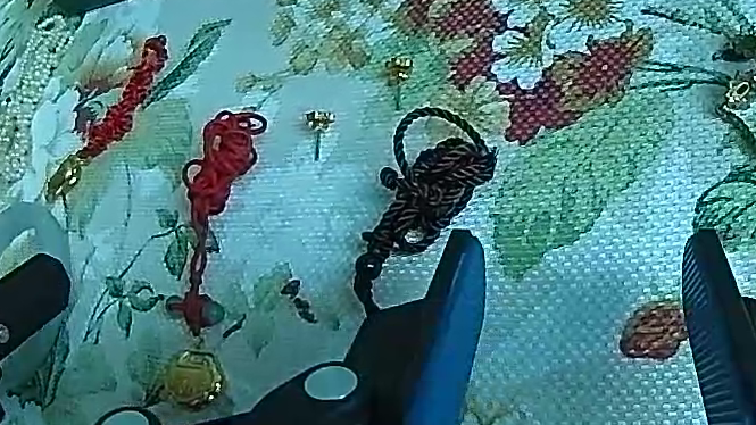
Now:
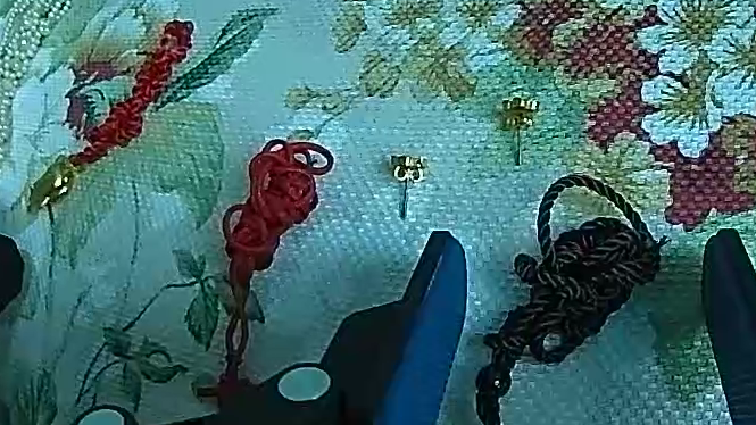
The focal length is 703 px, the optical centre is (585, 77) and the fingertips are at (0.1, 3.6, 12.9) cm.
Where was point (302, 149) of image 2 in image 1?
[244, 117]
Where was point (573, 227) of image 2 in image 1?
[429, 148]
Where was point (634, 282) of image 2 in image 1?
[472, 183]
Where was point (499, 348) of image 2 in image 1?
[372, 240]
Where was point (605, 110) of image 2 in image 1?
[464, 61]
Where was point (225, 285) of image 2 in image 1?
[191, 228]
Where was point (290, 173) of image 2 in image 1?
[234, 134]
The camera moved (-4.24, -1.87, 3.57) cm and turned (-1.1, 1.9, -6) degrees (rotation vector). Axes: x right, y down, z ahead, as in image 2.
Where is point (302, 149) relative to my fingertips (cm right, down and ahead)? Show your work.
In image 1: (244, 117)
Lens distortion: too large to triangulate
Estimated depth ≈ 14.8 cm
Right of the camera ≈ -6.3 cm
Down from the camera ≈ 1.6 cm
Offset = (right, down, depth) - fingertips = (-6.3, 1.6, 14.8) - (0.1, 3.6, 12.9) = (-6.4, -2.0, 1.9) cm
Would the fingertips close on that exact spot? no
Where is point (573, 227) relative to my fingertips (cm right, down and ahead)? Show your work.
In image 1: (429, 148)
Lens distortion: small
With the camera's turn undone = (429, 148) rotated by (1.1, -1.9, 6) degrees = (399, 117)
Disparity in x = 399 - 573 = -174 px
Pixels from centre = 399 - 585 = -186 px
Depth = (focal length * move right - pixels from centre * move ahead) / disparity = (703 * (-4.24) - (-186) * 3.57) / (-174) = (-2980.72 - (-664.02)) / (-174) = -2316.7 / (-174) = 13.3 cm
Right of the camera = (x - centre x) * depth / focal length = (573 - 585) * 13.3 / 703 = -0.2 cm
Down from the camera = (y - centre y) * depth / focal length = (227 - 77) * 13.3 / 703 = 2.8 cm
Offset = (right, down, depth) - fingertips = (-0.2, 2.8, 13.3) - (0.1, 3.6, 12.9) = (-0.3, -0.8, 0.4) cm
Would the fingertips close on that exact spot? maybe
